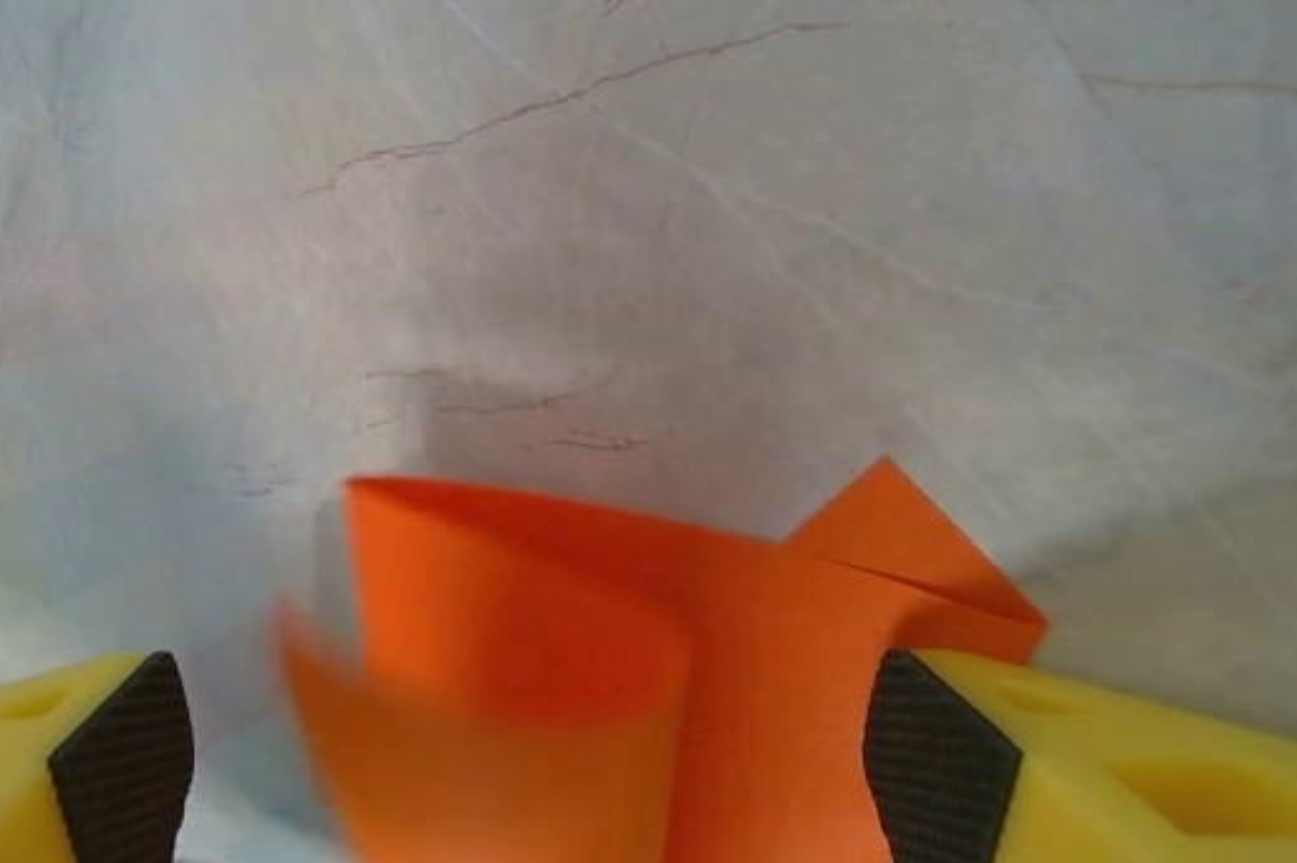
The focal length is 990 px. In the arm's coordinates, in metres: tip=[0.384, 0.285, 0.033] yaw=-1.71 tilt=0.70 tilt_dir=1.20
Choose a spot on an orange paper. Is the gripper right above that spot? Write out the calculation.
Orange paper: at (596, 727)
Spot straight below the gripper: (651, 602)
Error right in the image ≈ -0.006 m
Error up in the image ≈ -0.020 m
Image right, in the arm's axes = (cos(yaw), sin(yaw)) = (cos(-1.71), sin(-1.71)) = (-0.139, -0.990)
Image up, in the arm's axes = (-sin(yaw), cos(yaw)) = (0.990, -0.139)
Move = error right × image right + error up × image up = -0.006 × (-0.139, -0.990) + (-0.020) × (0.990, -0.139) = (-0.019, 0.009) m
New position = tip + move = (0.384, 0.285) + (-0.019, 0.009) = (0.365, 0.294) m
Length of the move = √((-0.019)² + 0.009²) = 0.021 m
Lined up (within 0.02 m)? 0.021 ≥ 0.02, so no
